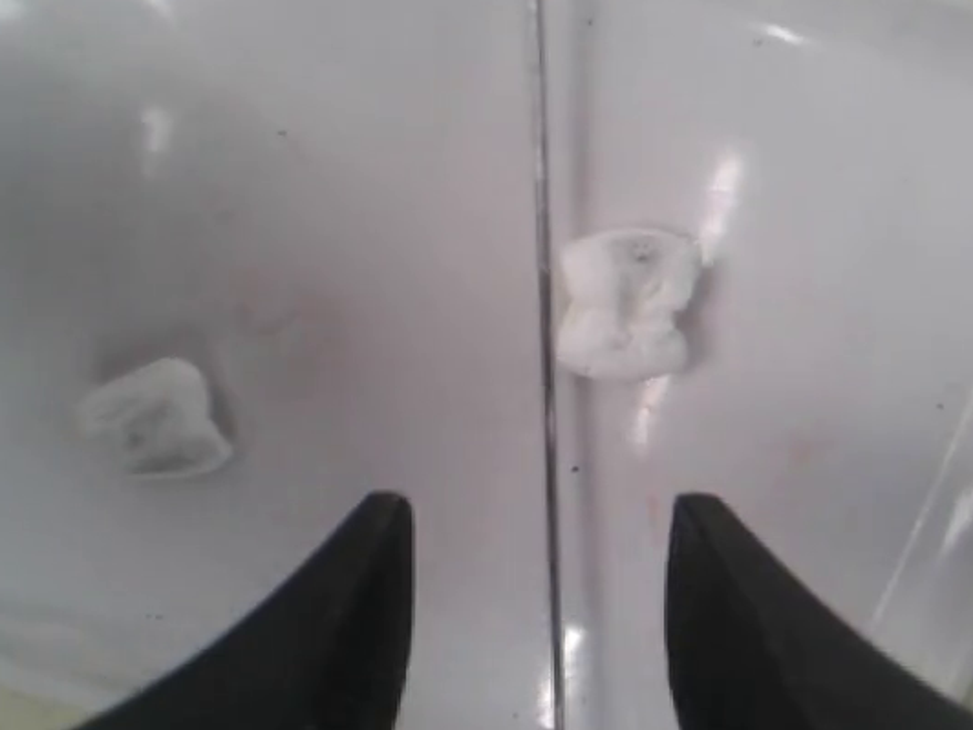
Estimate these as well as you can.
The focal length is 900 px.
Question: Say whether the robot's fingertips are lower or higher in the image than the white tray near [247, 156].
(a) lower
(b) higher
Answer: (a)

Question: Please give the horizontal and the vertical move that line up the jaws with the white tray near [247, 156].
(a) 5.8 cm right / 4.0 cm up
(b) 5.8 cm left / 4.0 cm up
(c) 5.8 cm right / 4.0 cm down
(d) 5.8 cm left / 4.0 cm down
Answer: (b)

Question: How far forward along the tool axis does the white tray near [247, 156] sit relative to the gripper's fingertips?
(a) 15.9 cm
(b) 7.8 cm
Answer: (b)

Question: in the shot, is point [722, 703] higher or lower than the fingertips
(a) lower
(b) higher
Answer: (a)

